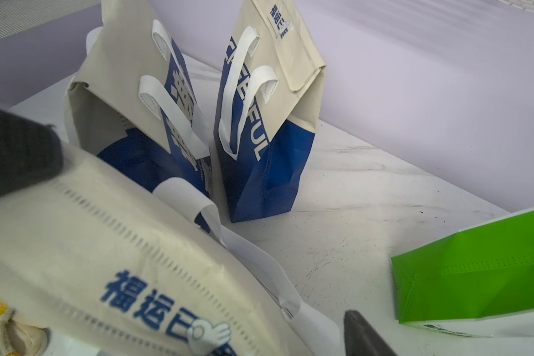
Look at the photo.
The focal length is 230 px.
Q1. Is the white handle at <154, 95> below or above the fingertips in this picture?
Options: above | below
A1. above

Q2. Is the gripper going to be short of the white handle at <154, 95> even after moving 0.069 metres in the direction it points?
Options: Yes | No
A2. Yes

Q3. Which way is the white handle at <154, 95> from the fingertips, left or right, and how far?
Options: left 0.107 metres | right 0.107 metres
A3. left 0.107 metres

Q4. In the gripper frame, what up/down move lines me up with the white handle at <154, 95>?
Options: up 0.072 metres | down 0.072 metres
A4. up 0.072 metres

